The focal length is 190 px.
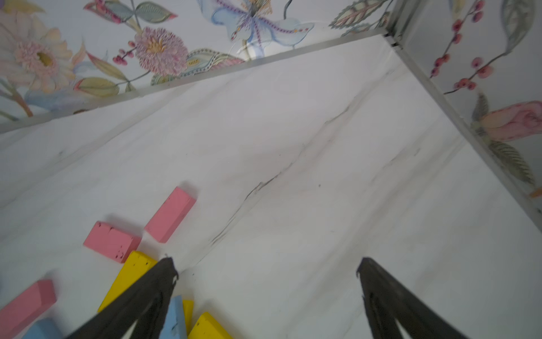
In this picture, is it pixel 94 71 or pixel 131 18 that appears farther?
pixel 94 71

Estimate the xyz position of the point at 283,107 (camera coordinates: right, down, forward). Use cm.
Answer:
(3.2, -8.5, 31.5)

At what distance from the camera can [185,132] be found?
1.021 feet

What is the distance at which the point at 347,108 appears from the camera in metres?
0.304

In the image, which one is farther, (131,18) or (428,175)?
(131,18)

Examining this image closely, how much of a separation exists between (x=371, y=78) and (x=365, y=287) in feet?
1.085

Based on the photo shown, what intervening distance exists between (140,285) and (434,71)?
0.508 meters

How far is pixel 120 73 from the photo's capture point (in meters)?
0.362

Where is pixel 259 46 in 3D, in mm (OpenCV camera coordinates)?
(-10, -222, 390)

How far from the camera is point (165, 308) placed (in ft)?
0.289

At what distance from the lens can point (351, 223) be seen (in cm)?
23.1

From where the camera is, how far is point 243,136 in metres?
0.298

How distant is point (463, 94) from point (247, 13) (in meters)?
0.394

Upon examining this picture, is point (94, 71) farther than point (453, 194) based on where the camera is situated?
Yes

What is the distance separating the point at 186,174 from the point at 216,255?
0.116 metres

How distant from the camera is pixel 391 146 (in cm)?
27.0

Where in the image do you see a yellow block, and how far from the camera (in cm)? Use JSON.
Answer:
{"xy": [129, 273], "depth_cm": 21.6}

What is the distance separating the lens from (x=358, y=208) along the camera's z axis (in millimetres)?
238
